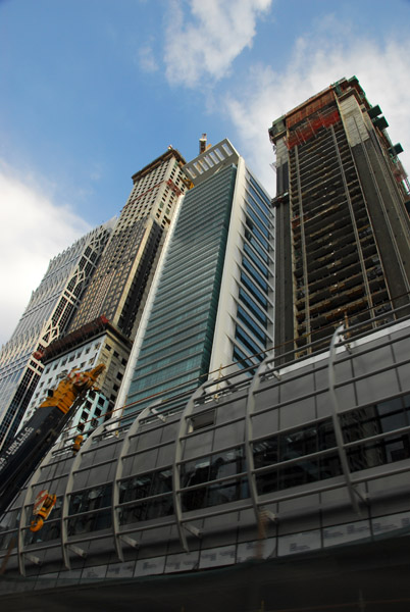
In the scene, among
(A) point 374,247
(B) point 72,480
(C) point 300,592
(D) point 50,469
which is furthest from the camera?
(A) point 374,247

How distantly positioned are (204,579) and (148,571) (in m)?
7.52

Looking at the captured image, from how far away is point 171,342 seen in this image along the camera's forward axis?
77.0 metres

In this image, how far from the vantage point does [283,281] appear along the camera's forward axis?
71.5 metres

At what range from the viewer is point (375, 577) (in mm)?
10547

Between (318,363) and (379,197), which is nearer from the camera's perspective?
(318,363)

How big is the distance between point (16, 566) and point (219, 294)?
5815cm

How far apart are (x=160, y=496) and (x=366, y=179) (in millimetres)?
67843

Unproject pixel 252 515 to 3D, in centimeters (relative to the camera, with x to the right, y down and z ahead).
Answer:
(178, 788, 1738)

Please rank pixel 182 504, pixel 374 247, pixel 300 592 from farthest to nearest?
pixel 374 247 > pixel 182 504 > pixel 300 592

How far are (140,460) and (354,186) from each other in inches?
2562

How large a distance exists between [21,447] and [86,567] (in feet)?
24.6

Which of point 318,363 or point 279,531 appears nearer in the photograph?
point 279,531

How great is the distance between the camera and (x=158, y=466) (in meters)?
22.1

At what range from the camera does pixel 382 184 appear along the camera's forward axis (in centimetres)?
7119

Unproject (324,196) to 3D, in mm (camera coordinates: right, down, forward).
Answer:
(20531, -18784, 79125)

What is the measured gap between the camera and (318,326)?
58.2 m

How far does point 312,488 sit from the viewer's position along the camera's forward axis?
16.6 metres

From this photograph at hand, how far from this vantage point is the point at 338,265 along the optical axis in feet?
212

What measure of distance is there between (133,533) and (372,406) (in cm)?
1193

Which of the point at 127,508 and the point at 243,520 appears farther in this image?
the point at 127,508

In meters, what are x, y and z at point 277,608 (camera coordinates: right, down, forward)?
(1.82, 7.55, 11.53)

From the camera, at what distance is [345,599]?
10.7 m
